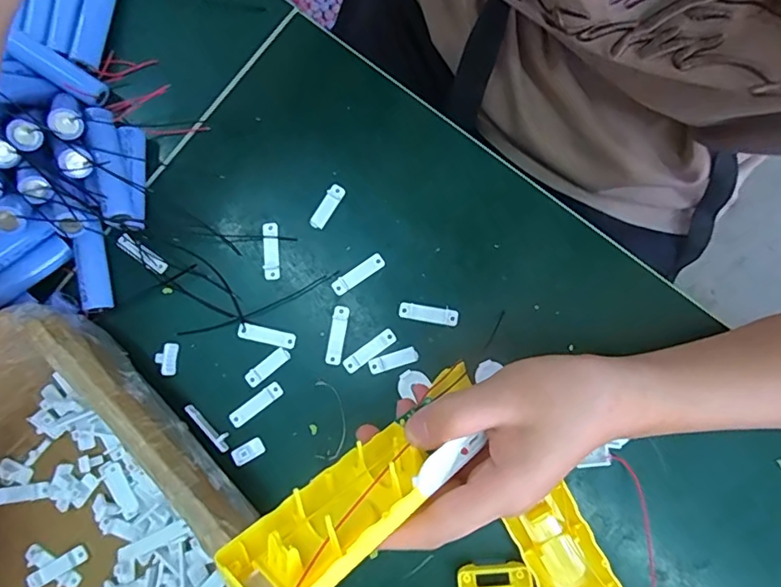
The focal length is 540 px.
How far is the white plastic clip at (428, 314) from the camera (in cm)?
33.9
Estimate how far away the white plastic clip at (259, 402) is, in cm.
33.7
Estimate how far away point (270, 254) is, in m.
0.346
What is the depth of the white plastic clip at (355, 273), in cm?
34.3
